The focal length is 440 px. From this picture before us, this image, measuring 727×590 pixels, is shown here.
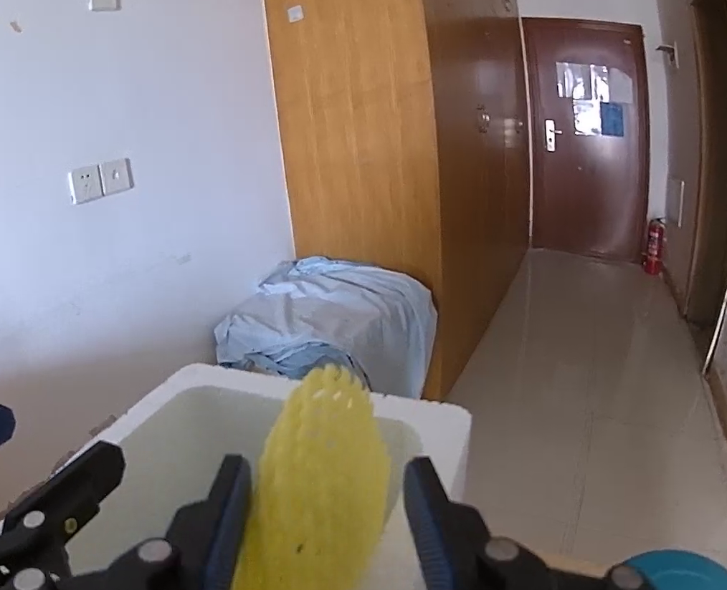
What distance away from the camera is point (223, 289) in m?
1.360

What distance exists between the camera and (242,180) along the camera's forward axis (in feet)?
4.525

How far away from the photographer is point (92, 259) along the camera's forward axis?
93.3 cm

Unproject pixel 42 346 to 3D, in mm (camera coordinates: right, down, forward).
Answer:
(-746, 96, 823)

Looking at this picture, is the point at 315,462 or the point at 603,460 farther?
the point at 603,460

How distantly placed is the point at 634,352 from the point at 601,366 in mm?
269

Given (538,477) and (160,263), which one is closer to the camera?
(160,263)

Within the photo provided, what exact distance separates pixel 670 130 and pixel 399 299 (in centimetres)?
292.8

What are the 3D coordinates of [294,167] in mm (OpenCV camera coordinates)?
(-244, -469, 1548)

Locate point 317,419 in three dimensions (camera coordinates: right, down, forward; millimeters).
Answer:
(-13, 36, 124)

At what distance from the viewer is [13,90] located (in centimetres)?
66.9

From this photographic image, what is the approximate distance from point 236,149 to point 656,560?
1.443 metres

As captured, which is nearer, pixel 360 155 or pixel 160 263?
pixel 160 263

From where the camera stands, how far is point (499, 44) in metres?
2.137

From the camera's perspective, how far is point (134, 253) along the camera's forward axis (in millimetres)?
1047

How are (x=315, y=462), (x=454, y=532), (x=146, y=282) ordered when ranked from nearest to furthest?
(x=454, y=532)
(x=315, y=462)
(x=146, y=282)

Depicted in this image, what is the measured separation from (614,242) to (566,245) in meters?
0.426

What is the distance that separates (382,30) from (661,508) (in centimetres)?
171.9

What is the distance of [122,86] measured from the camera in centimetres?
93.0

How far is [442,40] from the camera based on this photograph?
1.292 m

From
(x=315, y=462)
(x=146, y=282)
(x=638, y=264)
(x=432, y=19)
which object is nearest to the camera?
(x=315, y=462)

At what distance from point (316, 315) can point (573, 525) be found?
99.1cm

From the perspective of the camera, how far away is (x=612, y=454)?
128.8 centimetres
